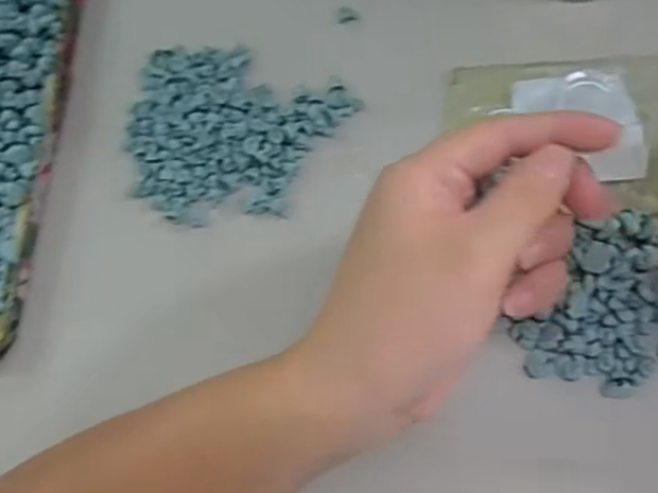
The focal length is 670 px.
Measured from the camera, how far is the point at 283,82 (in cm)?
32.8

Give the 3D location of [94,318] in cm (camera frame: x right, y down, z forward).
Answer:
(-12.1, 3.7, 33.5)

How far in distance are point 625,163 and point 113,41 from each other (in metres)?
0.257

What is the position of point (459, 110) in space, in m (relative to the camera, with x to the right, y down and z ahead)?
(0.059, -0.062, 0.313)

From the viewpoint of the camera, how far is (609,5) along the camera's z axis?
31.6 centimetres

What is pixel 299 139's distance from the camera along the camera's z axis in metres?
0.317

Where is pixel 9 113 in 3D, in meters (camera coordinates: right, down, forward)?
(-0.163, -0.067, 0.335)

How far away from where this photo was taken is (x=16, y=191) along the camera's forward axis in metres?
0.330

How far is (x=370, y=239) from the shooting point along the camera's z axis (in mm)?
224

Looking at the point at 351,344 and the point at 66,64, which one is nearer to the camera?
the point at 351,344

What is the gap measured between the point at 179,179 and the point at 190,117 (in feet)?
0.100

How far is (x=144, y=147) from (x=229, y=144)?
4.4 cm

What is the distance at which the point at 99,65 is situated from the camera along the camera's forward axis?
1.130ft

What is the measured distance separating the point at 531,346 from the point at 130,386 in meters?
0.201

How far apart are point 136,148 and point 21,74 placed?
2.81 inches

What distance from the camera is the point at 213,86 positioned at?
32.7 centimetres

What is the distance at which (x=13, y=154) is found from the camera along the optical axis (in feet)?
1.088

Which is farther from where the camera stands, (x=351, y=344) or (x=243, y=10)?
(x=243, y=10)

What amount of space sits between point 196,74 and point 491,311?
0.194m

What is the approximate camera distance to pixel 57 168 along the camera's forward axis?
0.335 metres
